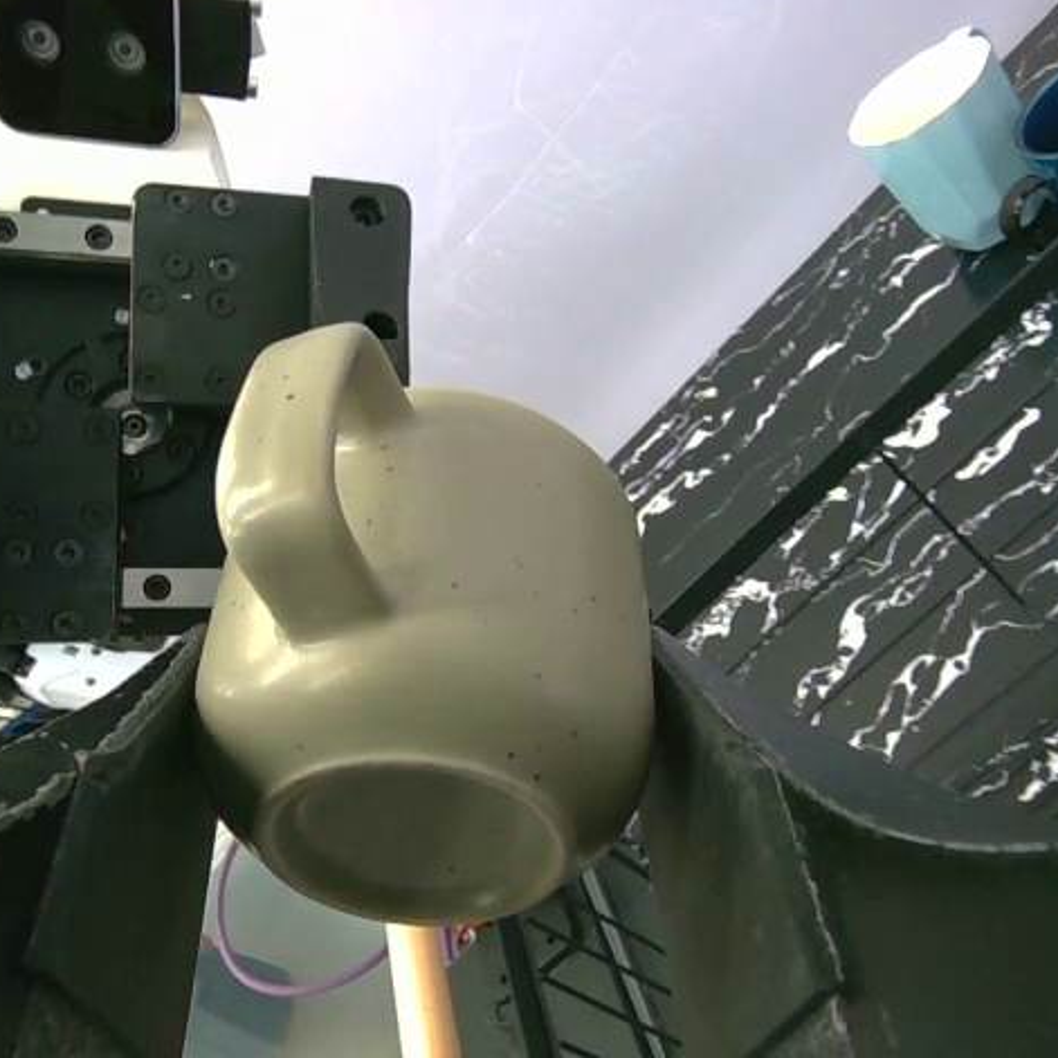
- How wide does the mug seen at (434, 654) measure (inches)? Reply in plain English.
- Side to side, the width of the mug seen at (434, 654) is about 2.2 inches.
